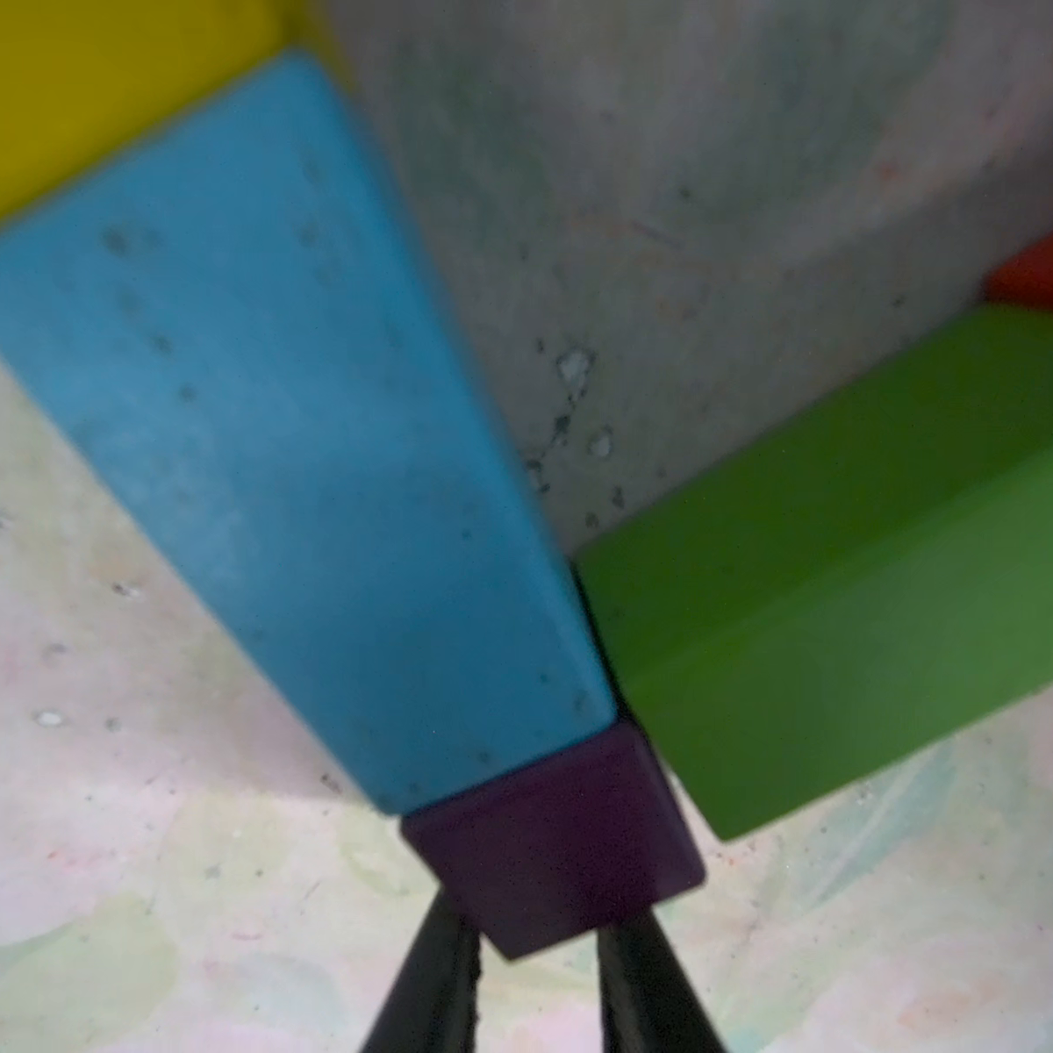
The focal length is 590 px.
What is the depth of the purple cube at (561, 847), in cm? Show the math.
Real size ≈ 2.9 cm
Edges: (450, 897), (673, 797)
Size in pixels = √((673 - 450)² + (897 - 797)²) = 244 px
Distance from the camera = focal length × real size / size in pixels = 590 × 2.9 / 244 = 7.0 cm
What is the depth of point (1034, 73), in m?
0.064
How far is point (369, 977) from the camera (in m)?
0.124
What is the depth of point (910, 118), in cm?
6.5
